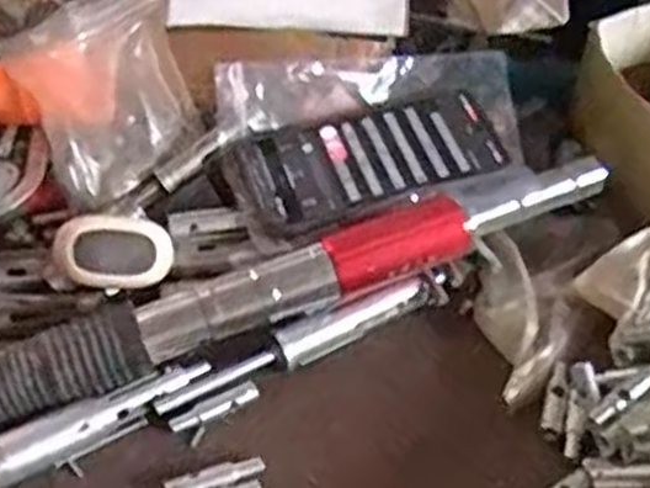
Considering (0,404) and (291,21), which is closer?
(0,404)

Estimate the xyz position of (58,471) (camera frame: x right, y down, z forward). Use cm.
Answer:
(-13.9, 11.8, 46.5)

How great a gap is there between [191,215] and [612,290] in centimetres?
25.6

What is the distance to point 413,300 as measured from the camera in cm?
54.4

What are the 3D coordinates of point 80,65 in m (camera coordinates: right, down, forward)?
(-0.147, -0.107, 0.537)

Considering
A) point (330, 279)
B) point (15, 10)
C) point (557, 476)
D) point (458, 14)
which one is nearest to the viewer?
point (557, 476)

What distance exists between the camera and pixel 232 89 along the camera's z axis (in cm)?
56.6

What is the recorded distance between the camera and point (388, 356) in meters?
0.524

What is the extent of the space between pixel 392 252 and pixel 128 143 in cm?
19.6

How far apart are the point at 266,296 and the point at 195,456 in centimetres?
9.5

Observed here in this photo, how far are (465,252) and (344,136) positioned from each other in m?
0.109

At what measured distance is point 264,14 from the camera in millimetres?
591

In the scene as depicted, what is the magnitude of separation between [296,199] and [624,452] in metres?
0.234

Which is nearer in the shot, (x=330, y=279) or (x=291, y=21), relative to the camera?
(x=330, y=279)

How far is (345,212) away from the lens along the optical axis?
0.534 metres

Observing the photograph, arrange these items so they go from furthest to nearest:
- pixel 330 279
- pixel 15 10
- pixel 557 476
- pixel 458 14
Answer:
pixel 458 14
pixel 15 10
pixel 330 279
pixel 557 476

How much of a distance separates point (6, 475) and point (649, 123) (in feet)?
1.436

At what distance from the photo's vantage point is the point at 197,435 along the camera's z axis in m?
0.481

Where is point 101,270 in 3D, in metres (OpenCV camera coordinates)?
(-0.125, 0.015, 0.500)

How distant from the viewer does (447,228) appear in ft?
1.713

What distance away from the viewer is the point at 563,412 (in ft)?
1.590

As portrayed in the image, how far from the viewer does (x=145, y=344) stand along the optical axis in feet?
1.593
